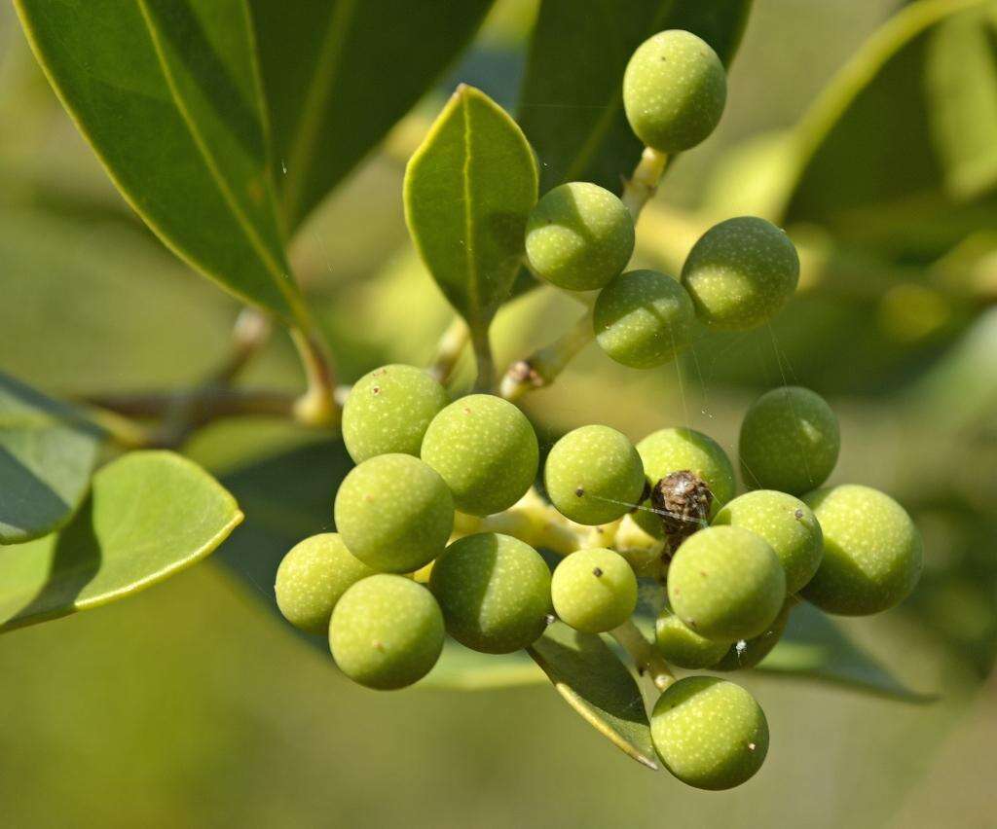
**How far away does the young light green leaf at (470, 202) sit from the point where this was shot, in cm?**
The camera is 15.3 centimeters from the young light green leaf at (470, 202).

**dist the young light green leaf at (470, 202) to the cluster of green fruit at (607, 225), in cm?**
Approximately 1.6 centimeters.

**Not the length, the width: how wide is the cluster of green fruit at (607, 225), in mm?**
About 21 millimeters across.

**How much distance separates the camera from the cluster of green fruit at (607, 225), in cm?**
I'd say 14.2 centimeters.

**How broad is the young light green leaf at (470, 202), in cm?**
About 1.1 centimeters across.

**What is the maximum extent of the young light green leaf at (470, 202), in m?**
I'd guess 0.021 meters.

